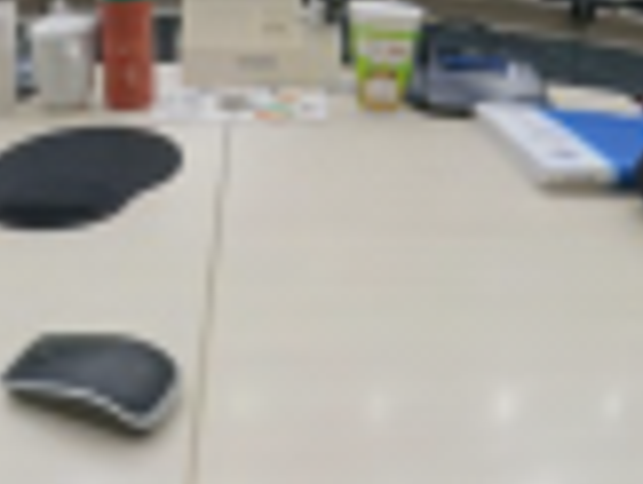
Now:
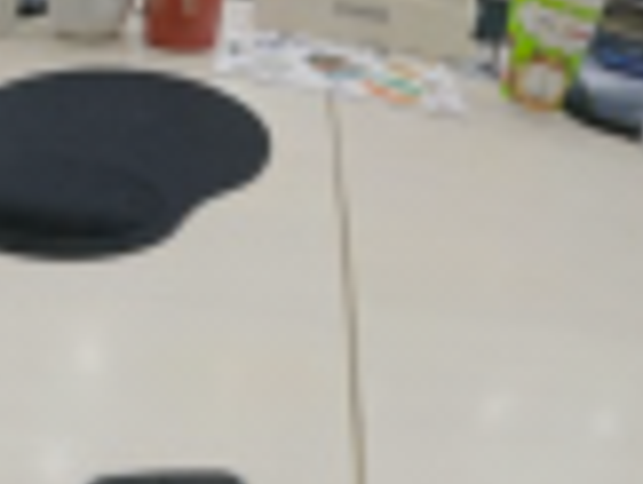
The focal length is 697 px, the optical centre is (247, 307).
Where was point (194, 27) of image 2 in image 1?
[136, 92]
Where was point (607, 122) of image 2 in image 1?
[441, 109]
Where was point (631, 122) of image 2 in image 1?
[460, 105]
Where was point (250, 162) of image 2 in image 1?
[169, 169]
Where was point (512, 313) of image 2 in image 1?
[319, 227]
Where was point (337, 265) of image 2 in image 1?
[213, 216]
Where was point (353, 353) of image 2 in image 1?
[216, 254]
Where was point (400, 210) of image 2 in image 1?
[260, 184]
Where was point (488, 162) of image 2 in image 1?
[332, 149]
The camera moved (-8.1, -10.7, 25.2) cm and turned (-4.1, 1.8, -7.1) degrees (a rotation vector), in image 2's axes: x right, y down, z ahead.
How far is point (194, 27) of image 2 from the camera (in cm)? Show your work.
Same point in image 1: (136, 92)
Lens distortion: too large to triangulate
Estimated depth ≈ 54.7 cm
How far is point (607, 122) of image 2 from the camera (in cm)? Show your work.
Same point in image 1: (441, 109)
Lens distortion: too large to triangulate
Estimated depth ≈ 57.1 cm
